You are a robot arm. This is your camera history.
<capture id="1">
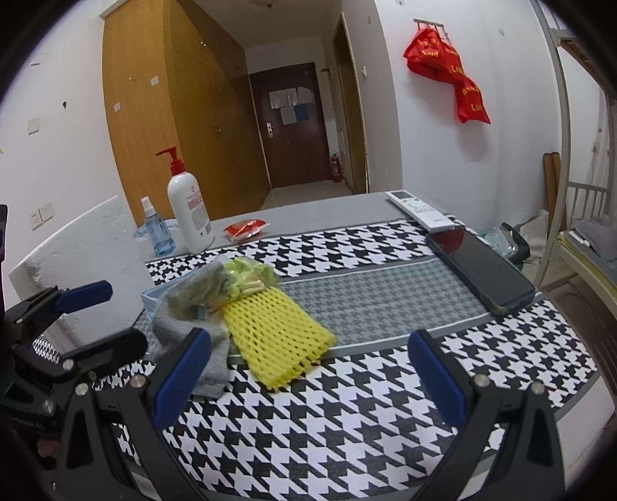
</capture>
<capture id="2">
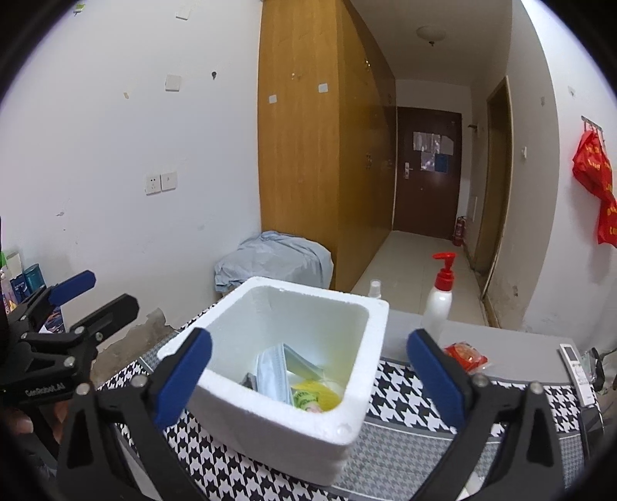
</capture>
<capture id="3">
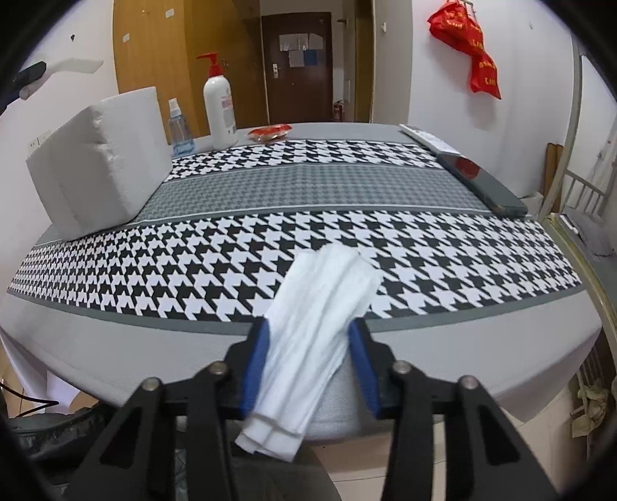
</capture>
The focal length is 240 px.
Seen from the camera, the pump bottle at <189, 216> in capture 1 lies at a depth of 36.5 cm.
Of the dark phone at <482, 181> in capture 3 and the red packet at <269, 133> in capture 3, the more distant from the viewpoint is the red packet.
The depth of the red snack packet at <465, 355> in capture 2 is 32.4 cm.
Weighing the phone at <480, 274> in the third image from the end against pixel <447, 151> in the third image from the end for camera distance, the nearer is the phone at <480, 274> in the third image from the end.
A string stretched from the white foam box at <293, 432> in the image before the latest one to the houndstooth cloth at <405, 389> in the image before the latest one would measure 25.8 cm.
